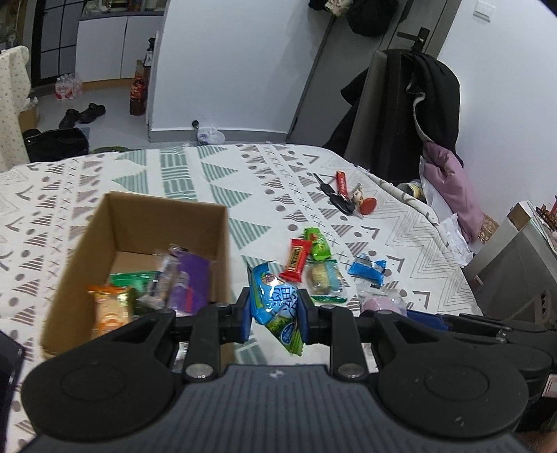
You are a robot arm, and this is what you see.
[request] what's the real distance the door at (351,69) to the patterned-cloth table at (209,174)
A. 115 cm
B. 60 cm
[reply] A
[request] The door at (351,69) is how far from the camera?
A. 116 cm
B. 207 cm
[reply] A
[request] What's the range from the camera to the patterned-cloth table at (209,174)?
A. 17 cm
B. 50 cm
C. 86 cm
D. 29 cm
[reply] B
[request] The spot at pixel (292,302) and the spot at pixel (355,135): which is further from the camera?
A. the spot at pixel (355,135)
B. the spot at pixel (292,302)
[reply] A
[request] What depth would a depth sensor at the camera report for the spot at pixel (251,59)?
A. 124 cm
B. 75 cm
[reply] A
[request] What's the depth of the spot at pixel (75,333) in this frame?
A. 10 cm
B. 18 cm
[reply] B
